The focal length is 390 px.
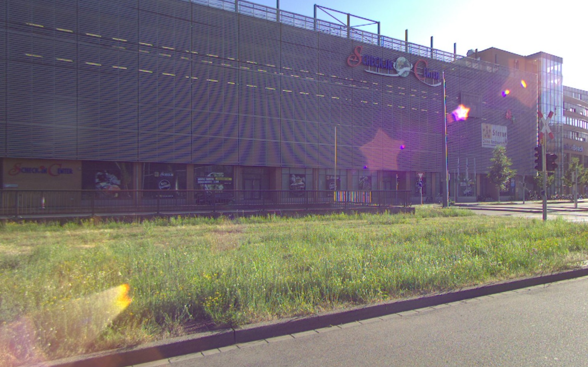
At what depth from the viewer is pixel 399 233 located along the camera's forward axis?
1193 centimetres

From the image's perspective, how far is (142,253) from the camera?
7.82m

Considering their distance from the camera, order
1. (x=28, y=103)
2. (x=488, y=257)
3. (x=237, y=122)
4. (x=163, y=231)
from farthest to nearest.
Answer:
1. (x=237, y=122)
2. (x=28, y=103)
3. (x=163, y=231)
4. (x=488, y=257)

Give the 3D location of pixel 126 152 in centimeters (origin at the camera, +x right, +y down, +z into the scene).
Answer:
(-1703, -306, 4162)

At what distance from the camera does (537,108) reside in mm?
16714

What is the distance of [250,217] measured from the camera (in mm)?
18424

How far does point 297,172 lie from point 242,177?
271 inches

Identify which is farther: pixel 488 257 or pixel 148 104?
pixel 148 104

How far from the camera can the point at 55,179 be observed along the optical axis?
39.5 metres

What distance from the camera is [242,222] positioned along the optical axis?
16608mm

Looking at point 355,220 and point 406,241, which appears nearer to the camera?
point 406,241

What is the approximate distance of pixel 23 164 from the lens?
38444mm

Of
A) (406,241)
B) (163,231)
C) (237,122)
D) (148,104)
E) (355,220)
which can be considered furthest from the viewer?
(237,122)

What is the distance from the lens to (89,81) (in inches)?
1587

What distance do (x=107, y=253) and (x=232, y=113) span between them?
4013 cm

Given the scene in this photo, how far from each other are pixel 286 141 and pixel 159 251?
42.4 m

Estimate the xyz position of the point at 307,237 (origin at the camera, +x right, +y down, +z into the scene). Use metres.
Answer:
(0.39, 1.42, 10.65)

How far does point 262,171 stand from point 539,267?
45.0 m

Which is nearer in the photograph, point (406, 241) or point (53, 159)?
point (406, 241)

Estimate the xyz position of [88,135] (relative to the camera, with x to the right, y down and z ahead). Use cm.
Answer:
(-2004, -453, 4024)

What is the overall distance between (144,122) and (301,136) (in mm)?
18360

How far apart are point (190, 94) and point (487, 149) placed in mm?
51044

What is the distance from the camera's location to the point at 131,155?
138ft
